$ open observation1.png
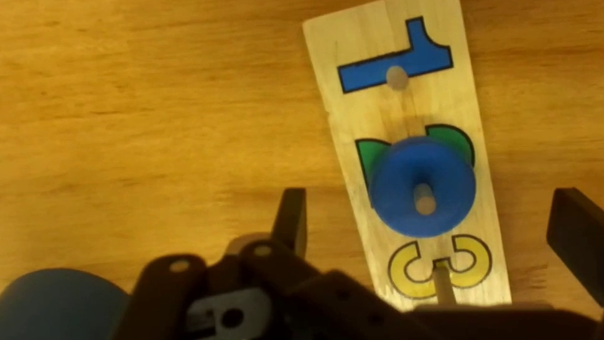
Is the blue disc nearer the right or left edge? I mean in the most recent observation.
Right
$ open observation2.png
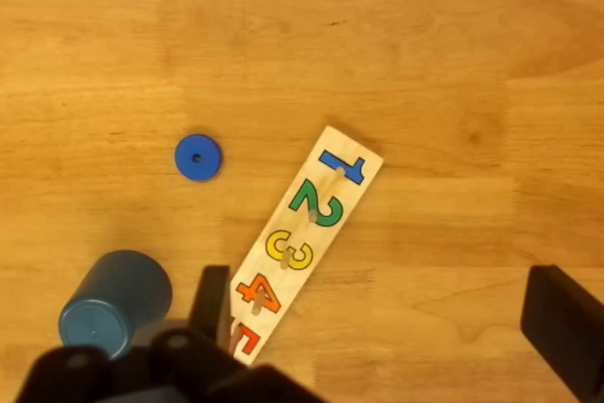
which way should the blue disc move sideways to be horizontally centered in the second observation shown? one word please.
Right
